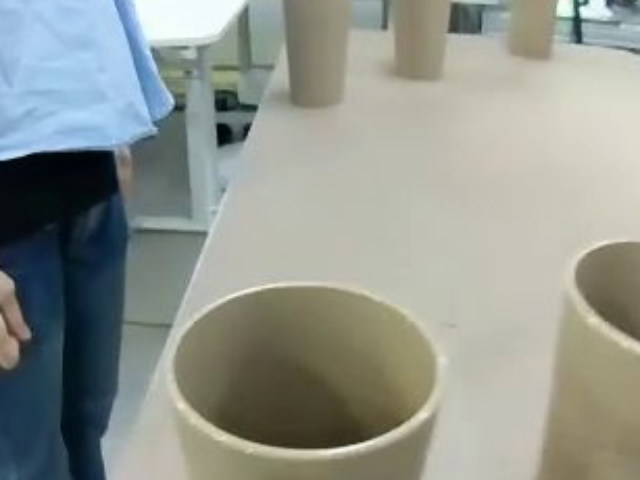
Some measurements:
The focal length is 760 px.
- Distance, the spot at pixel x=188, y=362 to the spot at pixel x=584, y=318? (Unit: cm)
= 13.6
- How far is the spot at pixel x=186, y=220 from where the picture was taken? (Unit: cm)
= 249.1
- Range to the spot at pixel x=342, y=410? (Unit: cm)
= 27.6
- Check whether the spot at pixel x=436, y=360 lies at a greater depth than the spot at pixel x=513, y=5. Return a boolean.
= false
- What's the distance to the spot at pixel x=361, y=297 from the camera position? (Unit: cm)
= 26.1
- Work out how far the spot at pixel x=584, y=318 is from the camera's viewpoint. (Unit: cm)
= 25.2
